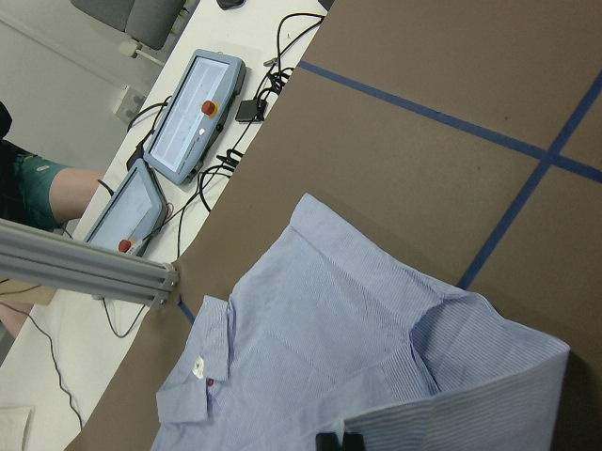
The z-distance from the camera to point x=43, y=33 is 1963 mm.
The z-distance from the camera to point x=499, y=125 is 424 mm.
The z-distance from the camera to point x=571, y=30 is 406 mm.
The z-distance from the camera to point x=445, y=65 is 487 mm.
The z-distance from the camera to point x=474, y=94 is 452 mm.
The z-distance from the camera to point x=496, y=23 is 461 mm.
